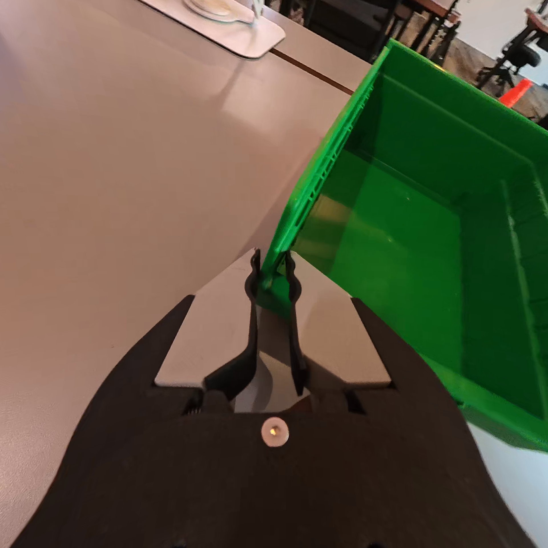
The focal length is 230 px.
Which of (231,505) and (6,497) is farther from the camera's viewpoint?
(6,497)

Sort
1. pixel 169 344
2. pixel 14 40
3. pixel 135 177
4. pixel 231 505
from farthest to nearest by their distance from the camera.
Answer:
pixel 14 40, pixel 135 177, pixel 169 344, pixel 231 505

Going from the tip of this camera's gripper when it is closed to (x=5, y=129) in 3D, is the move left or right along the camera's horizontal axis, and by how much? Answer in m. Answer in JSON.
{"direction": "left", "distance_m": 0.215}

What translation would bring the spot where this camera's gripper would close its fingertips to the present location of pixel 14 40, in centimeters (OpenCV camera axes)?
(-25.9, -21.9, 7.7)

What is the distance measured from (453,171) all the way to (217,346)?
0.354 m

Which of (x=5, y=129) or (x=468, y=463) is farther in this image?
(x=5, y=129)

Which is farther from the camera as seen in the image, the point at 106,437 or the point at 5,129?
the point at 5,129

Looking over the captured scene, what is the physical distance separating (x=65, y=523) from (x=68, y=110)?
0.300 meters

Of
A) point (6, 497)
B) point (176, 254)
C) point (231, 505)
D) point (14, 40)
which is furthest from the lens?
point (14, 40)

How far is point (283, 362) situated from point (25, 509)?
0.141 metres

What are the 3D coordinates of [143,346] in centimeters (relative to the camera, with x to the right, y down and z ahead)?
(-4.1, 2.3, 7.3)

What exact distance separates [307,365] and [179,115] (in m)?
0.292

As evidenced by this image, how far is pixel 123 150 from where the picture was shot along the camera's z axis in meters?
0.208

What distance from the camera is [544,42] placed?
2502mm

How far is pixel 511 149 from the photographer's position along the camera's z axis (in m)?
0.250

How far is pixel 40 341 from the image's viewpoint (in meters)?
0.132

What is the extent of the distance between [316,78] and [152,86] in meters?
0.264

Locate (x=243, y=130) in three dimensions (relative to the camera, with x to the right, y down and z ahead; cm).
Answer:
(-3.6, -16.7, 26.8)

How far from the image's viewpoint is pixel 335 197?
0.841 ft

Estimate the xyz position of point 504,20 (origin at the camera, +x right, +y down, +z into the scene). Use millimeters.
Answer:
(4070, -4468, 4060)

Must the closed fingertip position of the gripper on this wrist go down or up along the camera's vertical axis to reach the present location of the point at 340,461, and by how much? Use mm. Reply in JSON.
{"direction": "down", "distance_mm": 51}

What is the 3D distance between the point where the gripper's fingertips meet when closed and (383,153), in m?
0.252

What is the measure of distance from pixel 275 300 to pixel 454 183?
0.305m

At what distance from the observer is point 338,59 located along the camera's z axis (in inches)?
17.39

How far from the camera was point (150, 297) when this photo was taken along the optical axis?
160 millimetres

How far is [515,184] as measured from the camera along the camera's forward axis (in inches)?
10.10

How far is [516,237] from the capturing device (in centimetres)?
22.1
